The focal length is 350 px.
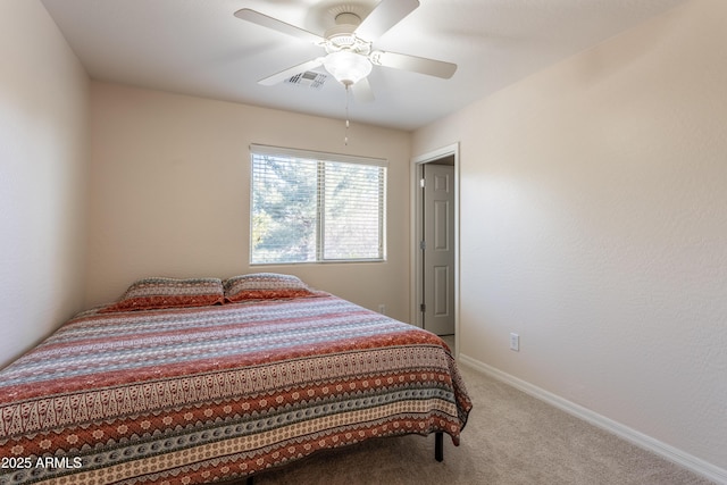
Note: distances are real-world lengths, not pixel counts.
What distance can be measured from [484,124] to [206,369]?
285 centimetres

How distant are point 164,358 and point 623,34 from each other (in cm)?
300

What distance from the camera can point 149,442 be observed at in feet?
4.00

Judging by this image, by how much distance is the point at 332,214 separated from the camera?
3.68 m

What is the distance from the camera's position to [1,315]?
1.54 m

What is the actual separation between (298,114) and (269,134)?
37cm

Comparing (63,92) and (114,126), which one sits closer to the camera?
(63,92)

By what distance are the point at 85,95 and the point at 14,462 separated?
2.60 meters

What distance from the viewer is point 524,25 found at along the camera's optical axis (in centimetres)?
201

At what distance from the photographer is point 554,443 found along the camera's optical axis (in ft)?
6.52

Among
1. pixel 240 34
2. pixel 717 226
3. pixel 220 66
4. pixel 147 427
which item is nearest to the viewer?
pixel 147 427

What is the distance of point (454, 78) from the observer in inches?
106

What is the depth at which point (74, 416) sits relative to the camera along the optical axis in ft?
3.75

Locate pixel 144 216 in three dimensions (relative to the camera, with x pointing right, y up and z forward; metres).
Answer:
(-1.82, 0.22, 2.92)

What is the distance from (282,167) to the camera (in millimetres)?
3457

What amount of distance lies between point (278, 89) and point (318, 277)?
5.83 feet

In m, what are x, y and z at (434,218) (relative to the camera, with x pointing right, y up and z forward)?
(0.85, 0.29, 4.20)

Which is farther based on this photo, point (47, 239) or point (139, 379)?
point (47, 239)

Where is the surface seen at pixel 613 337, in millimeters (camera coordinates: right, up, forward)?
(1521, -579, 2127)

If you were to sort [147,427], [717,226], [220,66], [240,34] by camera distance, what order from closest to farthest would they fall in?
1. [147,427]
2. [717,226]
3. [240,34]
4. [220,66]

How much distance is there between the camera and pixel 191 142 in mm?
3072

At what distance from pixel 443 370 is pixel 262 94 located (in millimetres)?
2611

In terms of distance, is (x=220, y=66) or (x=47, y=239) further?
(x=220, y=66)
